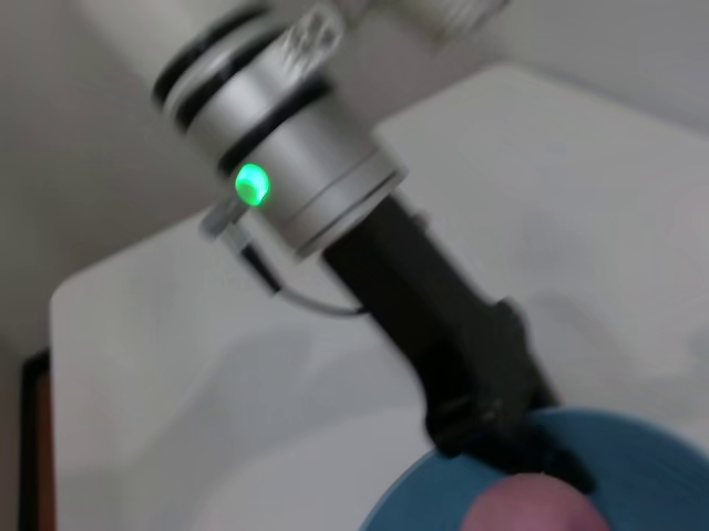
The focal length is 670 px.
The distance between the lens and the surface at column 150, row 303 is 66.2 cm.
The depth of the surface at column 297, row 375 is 50.9 cm.
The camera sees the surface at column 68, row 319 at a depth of 69.1 cm.
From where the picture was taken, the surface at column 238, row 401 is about 51.0 cm away.
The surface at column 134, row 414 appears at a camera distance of 54.1 cm.
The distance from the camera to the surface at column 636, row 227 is 51.2 cm.
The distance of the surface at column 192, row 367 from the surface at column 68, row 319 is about 20.7 cm.
